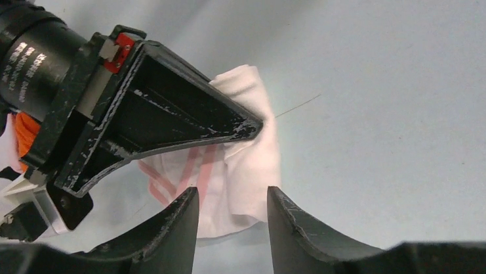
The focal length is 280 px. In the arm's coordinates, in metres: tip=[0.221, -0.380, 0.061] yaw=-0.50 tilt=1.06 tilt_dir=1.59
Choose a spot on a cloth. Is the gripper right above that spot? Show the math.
Cloth: at (232, 169)
Spot straight below the gripper: (282, 185)
Gap right in the picture ≈ -0.023 m
Gap up in the picture ≈ 0.011 m
Picture right, in the arm's axes = (cos(yaw), sin(yaw)) = (cos(-0.50), sin(-0.50)) = (0.878, -0.479)
Picture up, in the arm's axes = (-sin(yaw), cos(yaw)) = (0.479, 0.878)
Move = gap right * picture right + gap up * picture up = -0.023 * (0.878, -0.479) + 0.011 * (0.479, 0.878) = (-0.015, 0.021) m
Goal = tip + move = (0.221, -0.380) + (-0.015, 0.021) = (0.206, -0.359) m
Distance to move = sqrt((-0.015)^2 + 0.021^2) = 0.026 m
Lined up (within 0.02 m)? 0.026 >= 0.02, so no
